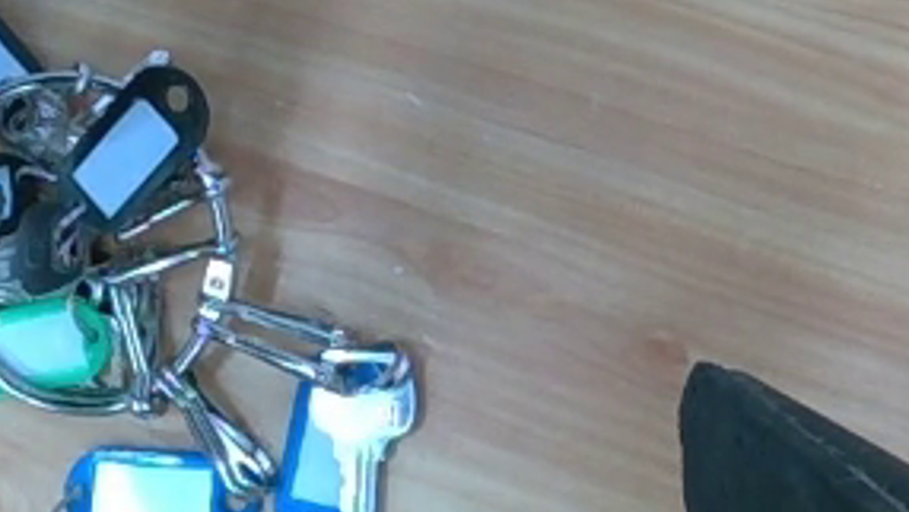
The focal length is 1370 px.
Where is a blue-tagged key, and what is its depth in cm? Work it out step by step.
Location: (147, 494)
Endpoints: (65, 491), (258, 503)
Span in pixels = sqrt((258 - 65)^2 + (503 - 491)^2) = 193 px
True span ≈ 4.9 cm
Depth = focal length * true span / span in pixels = 1370 * 4.9 / 193 = 34.8 cm
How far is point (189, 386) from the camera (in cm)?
33.0
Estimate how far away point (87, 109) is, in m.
0.343
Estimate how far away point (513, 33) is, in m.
0.319
